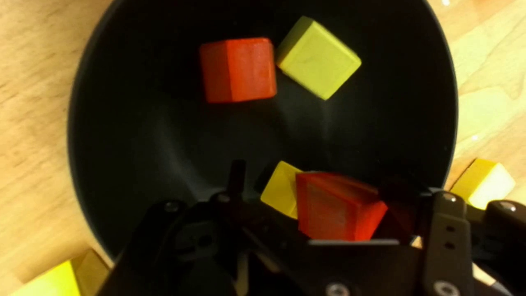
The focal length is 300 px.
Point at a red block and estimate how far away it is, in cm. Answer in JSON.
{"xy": [238, 67], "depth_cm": 14.0}
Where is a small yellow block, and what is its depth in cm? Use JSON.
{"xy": [278, 196], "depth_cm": 18.8}
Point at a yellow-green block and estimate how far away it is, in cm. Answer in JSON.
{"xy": [317, 60], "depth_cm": 14.9}
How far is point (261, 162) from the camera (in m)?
0.191
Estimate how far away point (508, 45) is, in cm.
23.0
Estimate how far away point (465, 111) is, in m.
0.232
